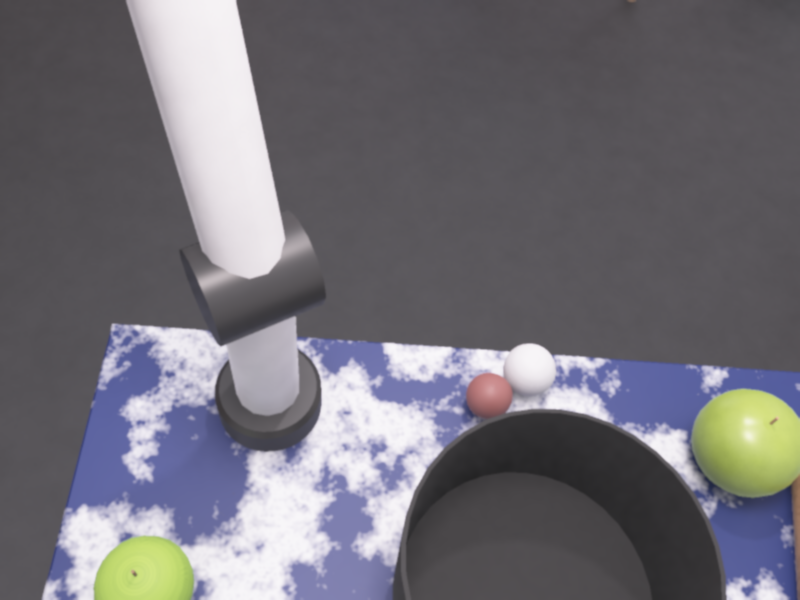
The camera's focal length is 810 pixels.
What's the z-distance of the ball @ (489, 395) from the camera, in m? Leave out the unit.

0.636

Is the distance from the camera to point (232, 194) greater than the distance to point (433, 508)? Write 1 for yes and 0 for no.

0

Depth estimate for point (441, 412), please. (Unit: m) Leave out the unit.

0.664

quick q: point (220, 351) under 0.8 m from the cam? Write 1 for yes and 0 for no.

1

Which one's nearer, point (431, 467) or point (799, 588)?

point (431, 467)

In this picture, how far from the camera is point (25, 212), in m? Leave out the unit.

1.592

